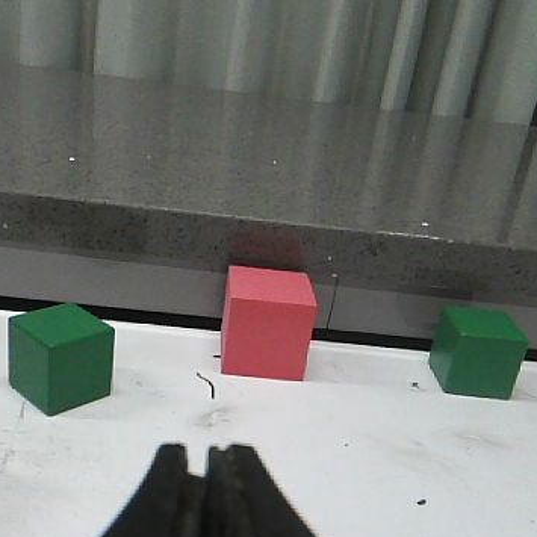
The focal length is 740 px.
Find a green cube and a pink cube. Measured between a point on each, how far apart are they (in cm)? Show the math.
Green cube: pixel (478, 353), depth ≈ 52.4 cm
Pink cube: pixel (270, 321), depth ≈ 50.8 cm
Gap across the image ≈ 15.0 cm
Depth gap = 52.4 - 50.8 = 1.6 cm
Total distance = √(gap across the image² + depth gap²) = √(15.0² + 1.6²) = 15.1 cm
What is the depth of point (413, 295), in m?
0.580
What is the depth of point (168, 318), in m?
0.595
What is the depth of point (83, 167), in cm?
62.8
